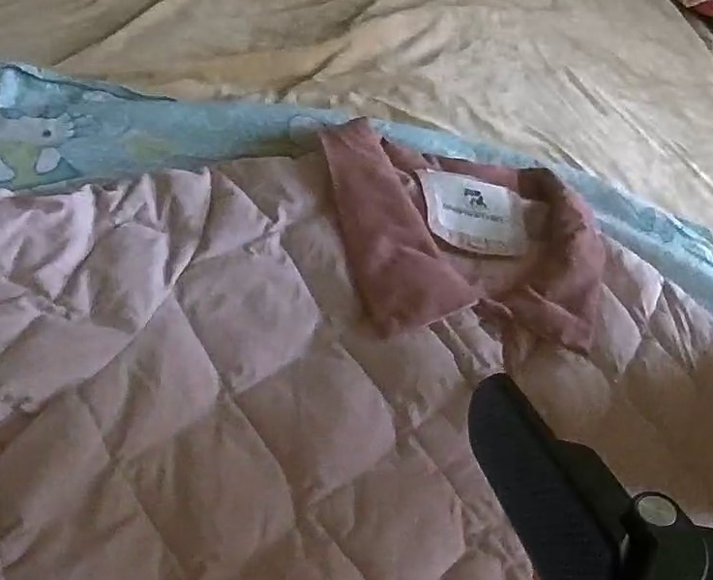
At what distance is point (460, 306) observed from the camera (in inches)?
14.97

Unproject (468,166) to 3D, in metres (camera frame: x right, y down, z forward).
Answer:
(0.093, -0.097, 0.471)

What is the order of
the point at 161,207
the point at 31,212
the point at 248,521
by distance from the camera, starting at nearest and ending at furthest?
1. the point at 248,521
2. the point at 31,212
3. the point at 161,207

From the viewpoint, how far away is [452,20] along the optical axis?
72.1 centimetres

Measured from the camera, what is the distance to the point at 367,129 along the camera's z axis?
1.384 feet

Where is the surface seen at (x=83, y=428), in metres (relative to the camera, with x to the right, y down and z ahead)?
(-0.124, 0.068, 0.253)

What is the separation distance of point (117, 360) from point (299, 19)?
0.47 metres

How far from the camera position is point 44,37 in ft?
1.57

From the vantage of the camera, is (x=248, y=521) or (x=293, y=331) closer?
(x=248, y=521)

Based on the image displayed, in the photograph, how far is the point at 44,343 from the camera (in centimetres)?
26.4

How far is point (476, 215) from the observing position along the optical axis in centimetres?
44.2

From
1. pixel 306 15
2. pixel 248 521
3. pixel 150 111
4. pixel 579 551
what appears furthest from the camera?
pixel 306 15

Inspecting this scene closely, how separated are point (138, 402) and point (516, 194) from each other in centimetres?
32.8

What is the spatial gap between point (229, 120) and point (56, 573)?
1.097 feet

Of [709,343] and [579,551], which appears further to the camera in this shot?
[709,343]

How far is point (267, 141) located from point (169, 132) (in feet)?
0.24

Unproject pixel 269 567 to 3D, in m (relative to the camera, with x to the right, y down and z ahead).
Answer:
(-0.033, 0.127, 0.249)

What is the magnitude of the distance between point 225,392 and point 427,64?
45.9 cm

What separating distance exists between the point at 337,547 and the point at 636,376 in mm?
259

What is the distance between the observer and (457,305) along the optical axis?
379mm

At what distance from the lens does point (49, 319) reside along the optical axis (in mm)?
275

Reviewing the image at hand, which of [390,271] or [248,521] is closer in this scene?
[248,521]

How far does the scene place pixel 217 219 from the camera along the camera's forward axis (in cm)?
35.1
